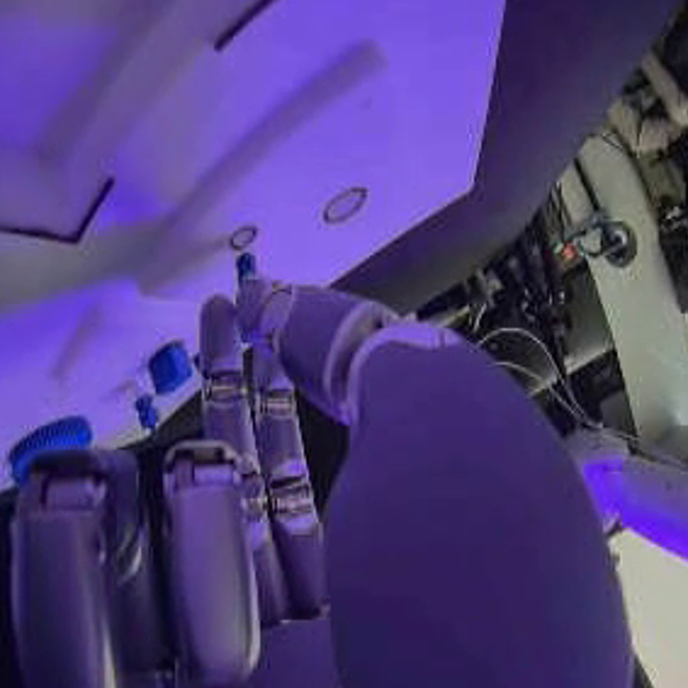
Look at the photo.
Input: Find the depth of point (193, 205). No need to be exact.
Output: 4 inches
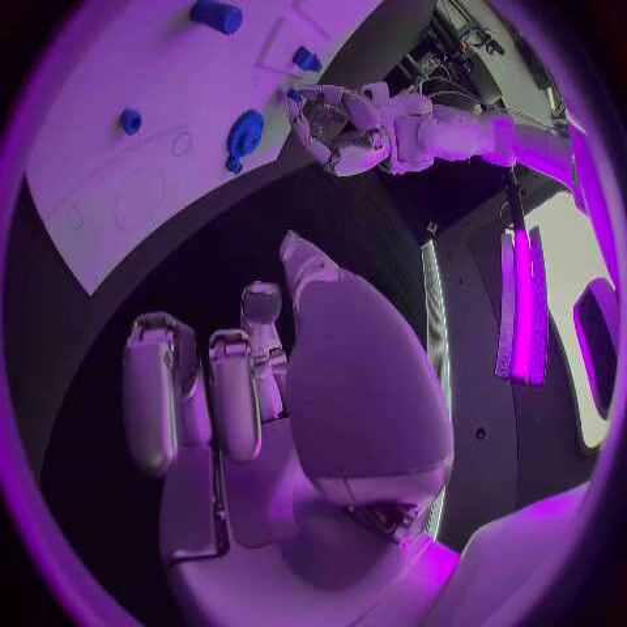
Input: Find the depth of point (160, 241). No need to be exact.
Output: 7 inches
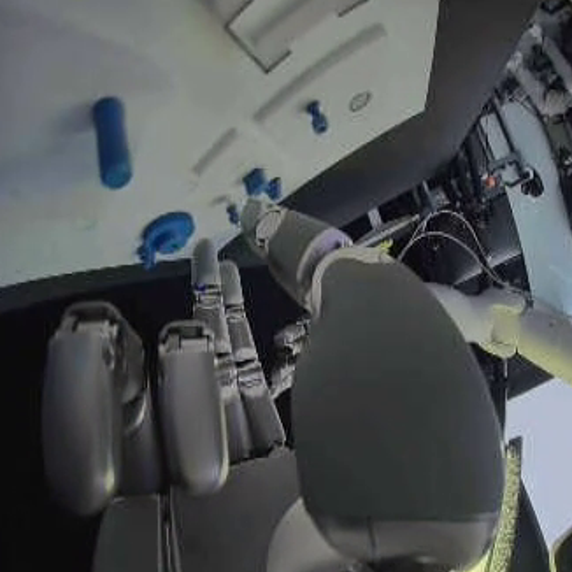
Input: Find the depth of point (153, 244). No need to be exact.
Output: 10 inches
